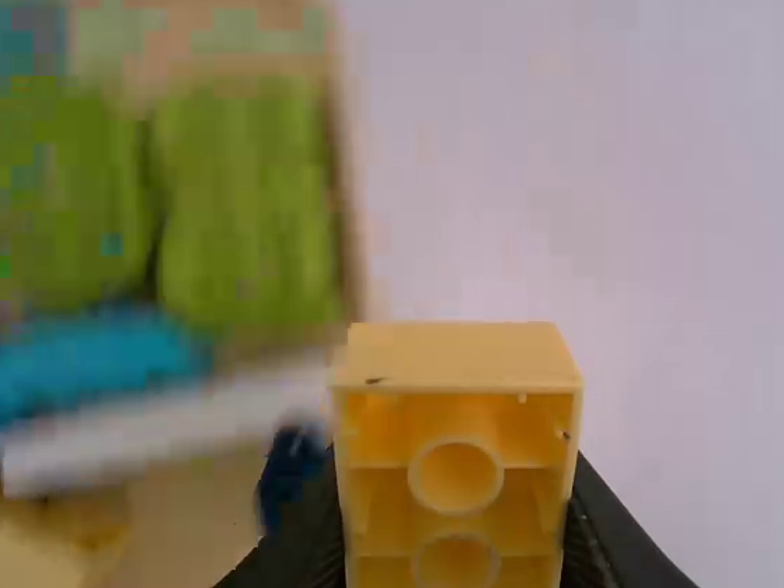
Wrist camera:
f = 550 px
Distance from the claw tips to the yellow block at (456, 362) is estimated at 31 millimetres.
